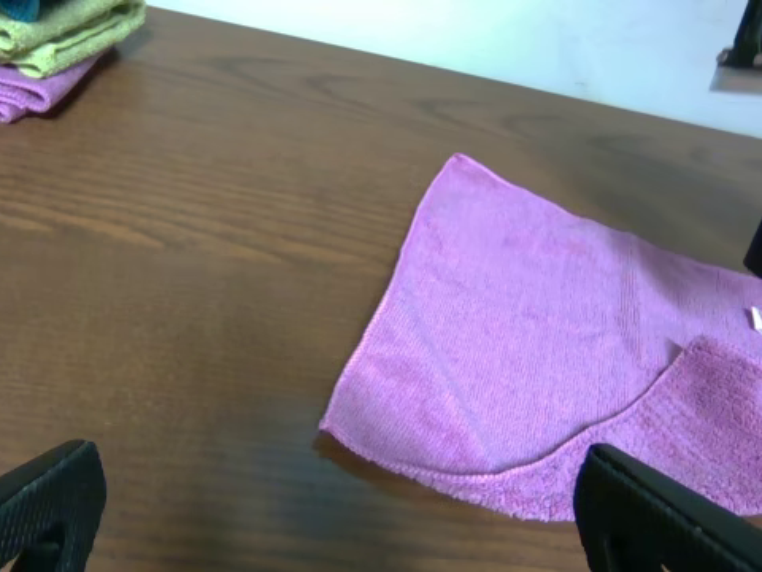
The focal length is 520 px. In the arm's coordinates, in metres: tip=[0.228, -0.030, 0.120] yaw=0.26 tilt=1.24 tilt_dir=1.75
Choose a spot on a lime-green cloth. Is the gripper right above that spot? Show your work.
Lime-green cloth: pixel (80, 26)
Going straight down, the gripper lands: below the picture
Gap right in the picture ≈ -0.181 m
Gap up in the picture ≈ 0.368 m
Picture right, in the arm's axes = (cos(yaw), sin(yaw)) = (cos(0.26), sin(0.26)) = (0.966, 0.257)
Picture up, in the arm's axes = (-sin(yaw), cos(yaw)) = (-0.257, 0.966)
Move = gap right × picture right + gap up × picture up = -0.181 × (0.966, 0.257) + 0.368 × (-0.257, 0.966) = (-0.269, 0.309) m
New position = tip + move = (0.228, -0.030) + (-0.269, 0.309) = (-0.041, 0.279) m
Distance to move = √((-0.269)² + 0.309²) = 0.410 m
Lined up (within 0.02 m)? 0.410 ≥ 0.02, so no
